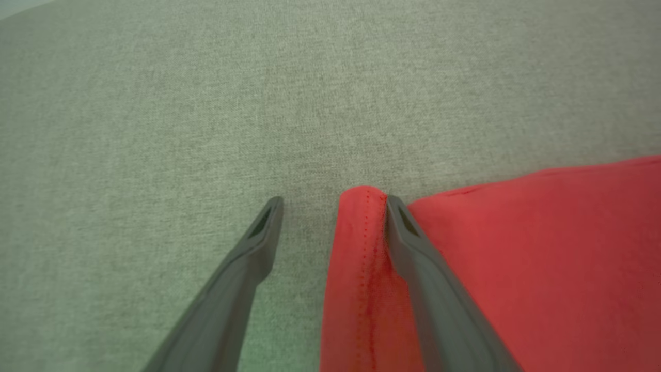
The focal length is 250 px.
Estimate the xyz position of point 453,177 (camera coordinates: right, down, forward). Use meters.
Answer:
(0.051, -0.001, 0.105)

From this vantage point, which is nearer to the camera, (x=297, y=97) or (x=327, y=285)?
(x=327, y=285)

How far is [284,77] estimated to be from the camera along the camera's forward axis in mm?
129

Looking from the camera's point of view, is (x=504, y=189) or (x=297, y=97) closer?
(x=504, y=189)

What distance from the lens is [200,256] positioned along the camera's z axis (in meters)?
0.100

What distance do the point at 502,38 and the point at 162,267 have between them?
0.651 feet

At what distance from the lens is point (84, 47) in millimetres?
155

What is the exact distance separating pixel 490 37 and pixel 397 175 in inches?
3.90

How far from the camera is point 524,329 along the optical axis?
0.273 ft

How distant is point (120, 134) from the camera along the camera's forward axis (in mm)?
124

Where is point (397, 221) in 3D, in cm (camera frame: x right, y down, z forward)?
(2.3, 1.5, 8.7)

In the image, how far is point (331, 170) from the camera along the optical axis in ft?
0.359

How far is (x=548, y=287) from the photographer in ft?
0.287

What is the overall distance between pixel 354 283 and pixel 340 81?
9.4 cm

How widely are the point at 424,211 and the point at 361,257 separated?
1.21 inches

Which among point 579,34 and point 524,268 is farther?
point 579,34

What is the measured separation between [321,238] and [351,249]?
1.3 cm

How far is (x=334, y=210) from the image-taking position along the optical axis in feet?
0.339

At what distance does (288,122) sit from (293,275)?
0.068m

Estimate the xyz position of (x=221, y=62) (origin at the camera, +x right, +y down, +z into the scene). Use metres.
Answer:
(-0.060, -0.064, 0.137)

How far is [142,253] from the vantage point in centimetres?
10.2
